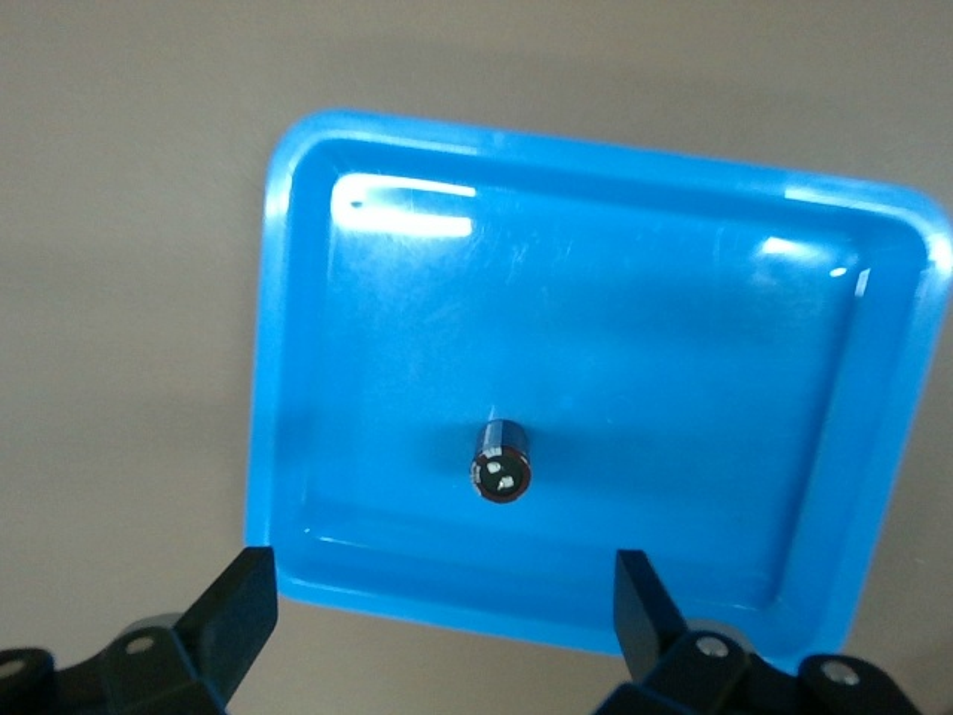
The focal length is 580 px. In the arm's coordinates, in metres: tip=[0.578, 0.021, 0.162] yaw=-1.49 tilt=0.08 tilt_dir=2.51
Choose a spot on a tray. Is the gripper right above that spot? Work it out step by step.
Tray: at (670, 373)
Spot straight below the gripper: (476, 441)
Offset right in the picture: about 0.108 m
Offset up in the picture: about 0.030 m
Picture right, in the arm's axes = (cos(yaw), sin(yaw)) = (cos(-1.49), sin(-1.49)) = (0.081, -0.997)
Picture up, in the arm's axes = (-sin(yaw), cos(yaw)) = (0.997, 0.081)
Move = offset right * picture right + offset up * picture up = 0.108 * (0.081, -0.997) + 0.030 * (0.997, 0.081) = (0.039, -0.105) m
New position = tip + move = (0.578, 0.021) + (0.039, -0.105) = (0.617, -0.084) m
Distance to move = sqrt(0.039^2 + (-0.105)^2) = 0.112 m
Lined up (within 0.02 m)? 0.112 >= 0.02, so no
